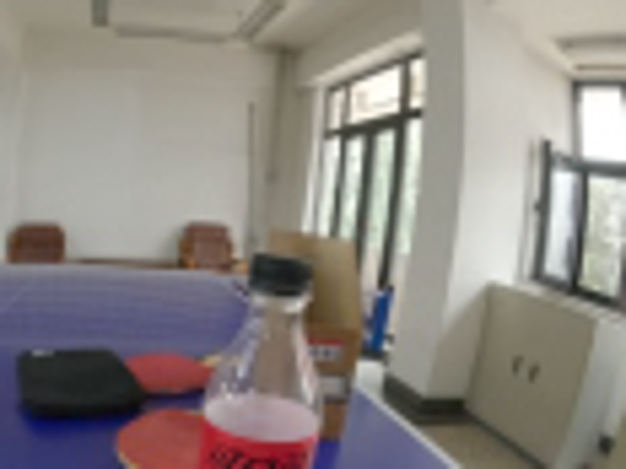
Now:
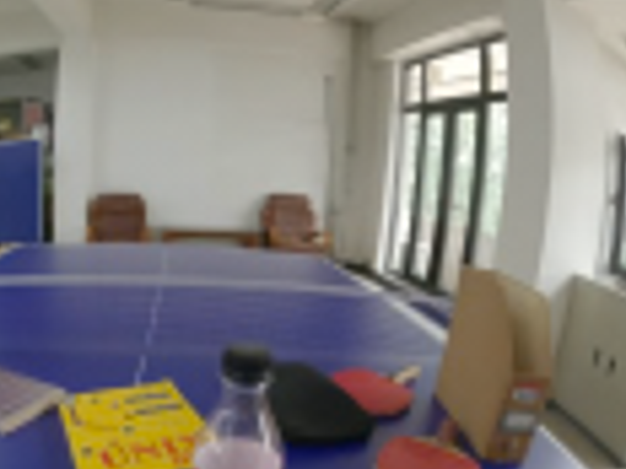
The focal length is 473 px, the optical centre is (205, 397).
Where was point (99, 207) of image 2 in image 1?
[19, 238]
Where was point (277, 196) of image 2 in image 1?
[196, 226]
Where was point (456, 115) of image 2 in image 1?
[375, 137]
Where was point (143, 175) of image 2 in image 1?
[65, 205]
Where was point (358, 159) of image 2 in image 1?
[279, 187]
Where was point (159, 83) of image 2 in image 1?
[83, 113]
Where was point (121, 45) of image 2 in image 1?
[49, 75]
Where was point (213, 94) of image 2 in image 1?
[135, 124]
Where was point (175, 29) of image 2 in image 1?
[103, 58]
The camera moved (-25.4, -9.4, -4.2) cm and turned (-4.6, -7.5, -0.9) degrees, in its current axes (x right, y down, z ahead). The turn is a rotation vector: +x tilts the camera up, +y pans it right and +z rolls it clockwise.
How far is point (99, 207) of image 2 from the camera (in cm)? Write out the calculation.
Same point in image 1: (19, 238)
Lens distortion: too large to triangulate
Depth: about 527.9 cm
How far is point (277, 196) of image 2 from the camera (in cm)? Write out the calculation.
Same point in image 1: (196, 226)
Lens distortion: too large to triangulate
Depth: about 562.4 cm
